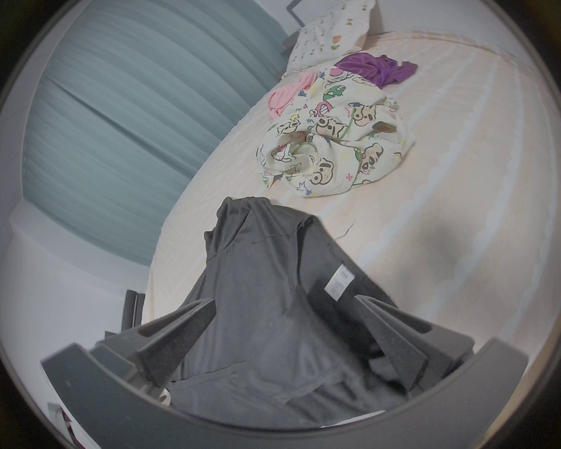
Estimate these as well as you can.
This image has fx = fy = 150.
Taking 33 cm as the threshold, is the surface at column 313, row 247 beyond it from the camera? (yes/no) No.
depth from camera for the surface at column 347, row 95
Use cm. 17.8 cm.
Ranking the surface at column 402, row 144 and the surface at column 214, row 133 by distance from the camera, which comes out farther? The surface at column 214, row 133.
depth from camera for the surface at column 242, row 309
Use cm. 20.5 cm.
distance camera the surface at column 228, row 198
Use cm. 35.6 cm.
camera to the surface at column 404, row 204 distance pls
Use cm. 13.0 cm.
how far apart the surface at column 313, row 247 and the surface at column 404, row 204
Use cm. 11.3 cm.
